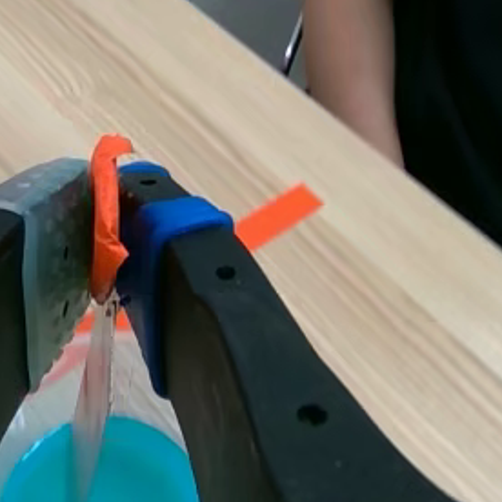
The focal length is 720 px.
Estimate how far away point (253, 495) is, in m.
0.065
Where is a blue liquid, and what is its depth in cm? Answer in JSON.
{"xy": [142, 486], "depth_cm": 28.2}
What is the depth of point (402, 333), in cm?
37.5
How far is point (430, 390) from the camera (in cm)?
35.5
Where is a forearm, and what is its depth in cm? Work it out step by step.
Pixel: (348, 44)
Endpoints: (304, 50), (393, 45)
Apparent size = √((393 − 304)² + (50 − 45)²) = 89 px
Physical size ≈ 8.1 cm
Depth = focal length × physical size / apparent size = 720 × 8.1 / 89 = 65.5 cm
